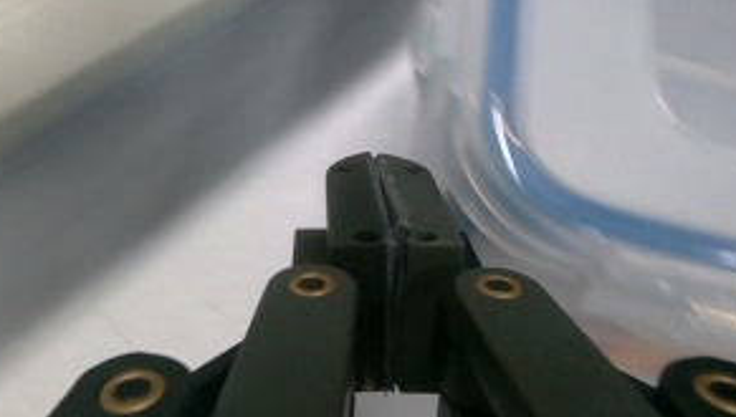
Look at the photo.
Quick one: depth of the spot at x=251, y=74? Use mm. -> 155
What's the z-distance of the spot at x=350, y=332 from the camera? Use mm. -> 68
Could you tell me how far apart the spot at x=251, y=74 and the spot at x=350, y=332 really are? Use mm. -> 107
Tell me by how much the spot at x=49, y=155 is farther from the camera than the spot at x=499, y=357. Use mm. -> 66
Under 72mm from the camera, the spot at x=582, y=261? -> nope
